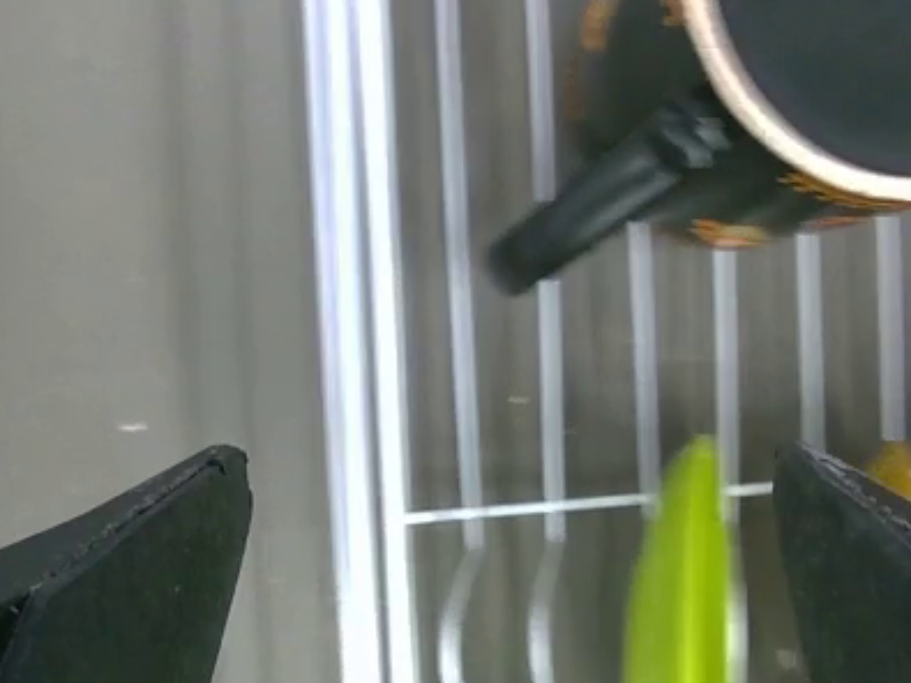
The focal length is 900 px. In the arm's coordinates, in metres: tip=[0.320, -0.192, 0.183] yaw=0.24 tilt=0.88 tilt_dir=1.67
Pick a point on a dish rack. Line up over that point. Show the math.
Dish rack: pixel (501, 430)
Where the gripper would land: (432, 406)
Error right in the picture ~ 0.025 m
Error up in the picture ~ -0.009 m
Picture right, in the arm's axes = (cos(yaw), sin(yaw)) = (cos(0.24), sin(0.24)) = (0.971, 0.238)
Picture up, in the arm's axes = (-sin(yaw), cos(yaw)) = (-0.238, 0.971)
Move = error right * picture right + error up * picture up = 0.025 * (0.971, 0.238) + (-0.009) * (-0.238, 0.971) = (0.026, -0.003) m
Target = tip + move = (0.320, -0.192) + (0.026, -0.003) = (0.346, -0.195) m
Length of the move = sqrt(0.026**2 + (-0.003)**2) = 0.026 m
Lined up already (within 0.02 m)? 0.026 >= 0.02, so no
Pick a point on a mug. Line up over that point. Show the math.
Mug: pixel (866, 14)
Where the gripper would land: (432, 406)
Error right in the picture ~ 0.083 m
Error up in the picture ~ 0.090 m
Picture right, in the arm's axes = (cos(yaw), sin(yaw)) = (cos(0.24), sin(0.24)) = (0.971, 0.238)
Picture up, in the arm's axes = (-sin(yaw), cos(yaw)) = (-0.238, 0.971)
Move = error right * picture right + error up * picture up = 0.083 * (0.971, 0.238) + 0.090 * (-0.238, 0.971) = (0.059, 0.107) m
Target = tip + move = (0.320, -0.192) + (0.059, 0.107) = (0.379, -0.085) m
Length of the move = sqrt(0.059**2 + 0.107**2) = 0.122 m
Lined up already (within 0.02 m)? 0.122 >= 0.02, so no
